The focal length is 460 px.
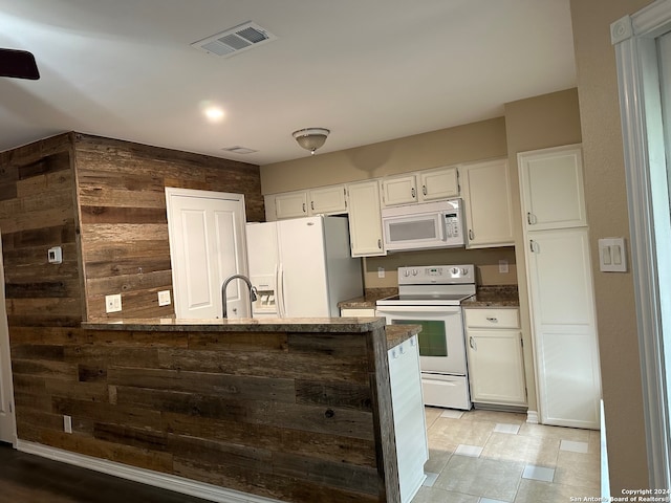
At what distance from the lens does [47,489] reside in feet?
9.56

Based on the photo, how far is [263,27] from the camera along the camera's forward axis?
6.47 ft

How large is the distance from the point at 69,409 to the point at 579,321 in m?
3.62

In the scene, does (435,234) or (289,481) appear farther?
(435,234)

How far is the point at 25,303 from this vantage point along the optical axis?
355 centimetres

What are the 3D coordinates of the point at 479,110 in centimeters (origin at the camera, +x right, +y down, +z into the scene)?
(109, -107, 350)

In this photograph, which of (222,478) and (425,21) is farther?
(222,478)

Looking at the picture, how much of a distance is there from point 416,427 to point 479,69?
208 cm

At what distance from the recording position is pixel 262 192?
4949 millimetres

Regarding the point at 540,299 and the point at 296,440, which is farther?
the point at 540,299

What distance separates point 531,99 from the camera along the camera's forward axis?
10.8 ft

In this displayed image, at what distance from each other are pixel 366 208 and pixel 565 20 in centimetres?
246

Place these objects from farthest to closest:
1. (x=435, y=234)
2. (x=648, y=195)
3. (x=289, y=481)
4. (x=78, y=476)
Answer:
(x=435, y=234)
(x=78, y=476)
(x=289, y=481)
(x=648, y=195)

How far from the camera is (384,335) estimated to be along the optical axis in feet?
7.41

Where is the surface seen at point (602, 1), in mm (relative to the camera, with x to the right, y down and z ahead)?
(906, -849, 1573)

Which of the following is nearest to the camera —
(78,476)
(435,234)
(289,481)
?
(289,481)

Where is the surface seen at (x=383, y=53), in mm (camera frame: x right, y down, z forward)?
(240, -996, 2336)

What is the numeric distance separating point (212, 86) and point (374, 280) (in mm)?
2659

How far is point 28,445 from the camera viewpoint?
358cm

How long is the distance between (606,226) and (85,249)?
308 centimetres

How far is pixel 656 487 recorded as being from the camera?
1.48 meters

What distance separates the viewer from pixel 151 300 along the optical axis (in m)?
3.60

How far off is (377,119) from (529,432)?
250cm
